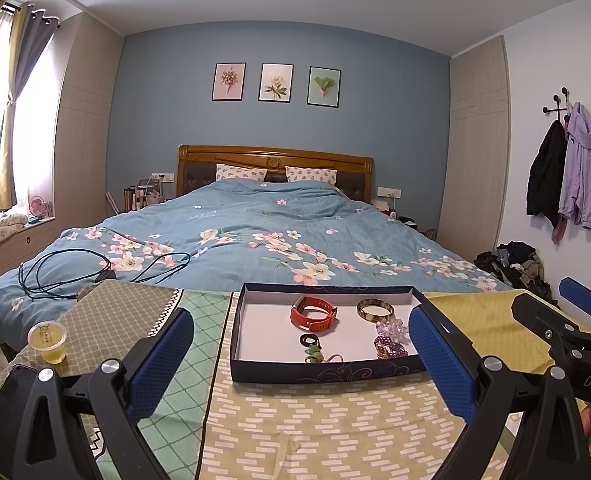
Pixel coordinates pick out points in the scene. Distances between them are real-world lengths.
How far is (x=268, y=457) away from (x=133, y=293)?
348mm

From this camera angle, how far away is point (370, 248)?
3.674 ft

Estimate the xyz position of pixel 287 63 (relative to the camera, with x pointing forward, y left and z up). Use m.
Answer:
(2.163, 0.085, 1.680)

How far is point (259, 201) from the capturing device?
1808 millimetres

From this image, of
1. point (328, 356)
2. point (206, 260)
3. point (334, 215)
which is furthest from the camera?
point (334, 215)

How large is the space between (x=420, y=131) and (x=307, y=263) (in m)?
2.353

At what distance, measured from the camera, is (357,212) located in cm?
191.7

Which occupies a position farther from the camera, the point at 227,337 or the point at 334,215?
the point at 334,215

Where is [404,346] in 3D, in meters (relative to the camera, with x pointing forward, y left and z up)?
(0.331, -0.150, -0.148)

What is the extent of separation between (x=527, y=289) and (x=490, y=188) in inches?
40.25

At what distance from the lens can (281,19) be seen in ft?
6.572

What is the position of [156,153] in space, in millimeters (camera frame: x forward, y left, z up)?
(2328, 1396, 858)

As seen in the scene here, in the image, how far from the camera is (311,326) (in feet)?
1.151

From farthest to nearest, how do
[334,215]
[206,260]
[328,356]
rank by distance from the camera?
[334,215], [206,260], [328,356]

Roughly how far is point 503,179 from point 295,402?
2.275 meters

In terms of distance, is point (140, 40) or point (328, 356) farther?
point (140, 40)

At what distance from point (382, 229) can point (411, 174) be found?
1.415 m

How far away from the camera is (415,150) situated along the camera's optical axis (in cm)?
243.5

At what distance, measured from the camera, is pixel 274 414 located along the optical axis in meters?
0.216

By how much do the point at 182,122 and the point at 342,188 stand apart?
1.668m

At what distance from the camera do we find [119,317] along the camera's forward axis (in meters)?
0.318

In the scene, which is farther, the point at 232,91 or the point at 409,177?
the point at 409,177

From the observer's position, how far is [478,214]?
1.980 m
